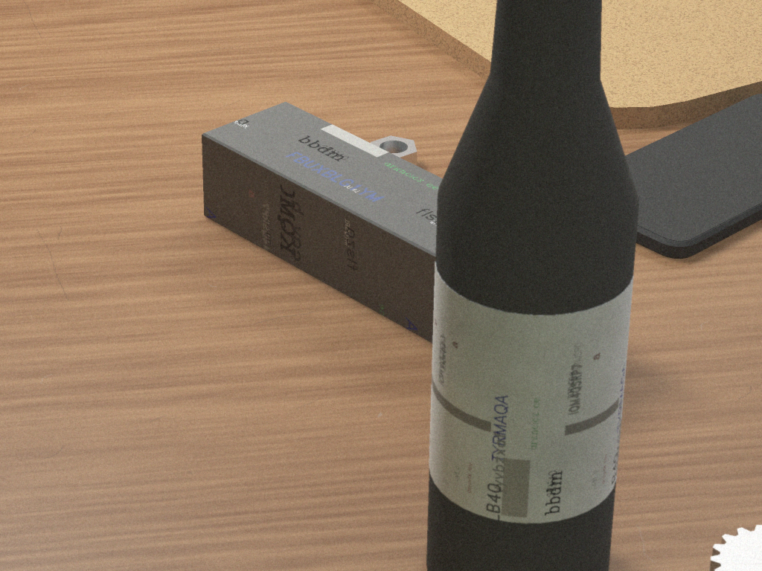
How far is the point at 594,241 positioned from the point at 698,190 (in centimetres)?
31.5

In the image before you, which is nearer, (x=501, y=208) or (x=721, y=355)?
(x=501, y=208)

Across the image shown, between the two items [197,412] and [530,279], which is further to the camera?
[197,412]

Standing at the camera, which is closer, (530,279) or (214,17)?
(530,279)

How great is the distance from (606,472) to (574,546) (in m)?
0.026

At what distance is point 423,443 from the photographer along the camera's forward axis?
0.783 metres

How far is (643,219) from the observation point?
91.2cm

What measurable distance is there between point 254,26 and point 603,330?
48.8 centimetres

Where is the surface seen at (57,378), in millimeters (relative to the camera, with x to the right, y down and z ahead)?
(-120, 35, 817)

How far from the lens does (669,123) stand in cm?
100.7

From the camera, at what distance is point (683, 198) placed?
3.048 ft

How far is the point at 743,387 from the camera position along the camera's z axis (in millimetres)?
818

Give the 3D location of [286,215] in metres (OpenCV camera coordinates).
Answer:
(-0.038, -0.028, 0.882)

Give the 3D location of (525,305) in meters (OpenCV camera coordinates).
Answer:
(0.042, 0.006, 0.637)

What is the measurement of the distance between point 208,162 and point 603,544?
0.287 metres

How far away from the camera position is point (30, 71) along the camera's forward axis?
104.9cm

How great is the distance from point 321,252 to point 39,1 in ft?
1.050

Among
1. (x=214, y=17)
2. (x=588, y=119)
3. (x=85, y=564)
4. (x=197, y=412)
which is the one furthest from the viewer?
(x=214, y=17)

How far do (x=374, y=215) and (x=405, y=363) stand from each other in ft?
0.198

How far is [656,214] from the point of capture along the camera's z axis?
3.006 ft

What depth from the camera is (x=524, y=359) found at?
64.6 cm

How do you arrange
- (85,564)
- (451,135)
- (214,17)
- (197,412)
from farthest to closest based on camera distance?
(214,17) → (451,135) → (197,412) → (85,564)

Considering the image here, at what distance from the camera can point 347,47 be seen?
1.078 m
